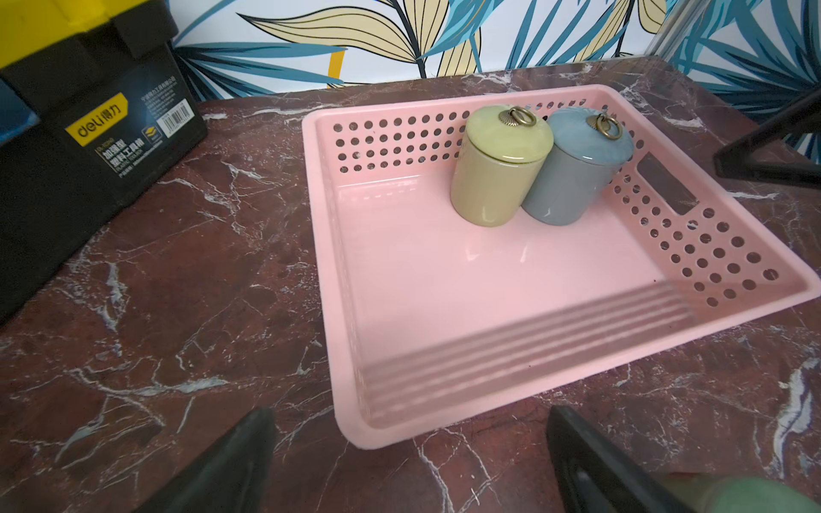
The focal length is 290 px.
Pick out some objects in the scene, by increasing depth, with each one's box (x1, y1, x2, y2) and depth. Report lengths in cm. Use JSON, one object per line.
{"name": "yellow-green ceramic jar", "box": [451, 105, 554, 227], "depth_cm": 24.2}
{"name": "green object", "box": [466, 105, 554, 164], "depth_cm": 24.3}
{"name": "blue-gray ceramic jar", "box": [522, 107, 634, 226], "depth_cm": 25.2}
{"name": "pink plastic basket", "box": [303, 85, 821, 448], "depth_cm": 25.4}

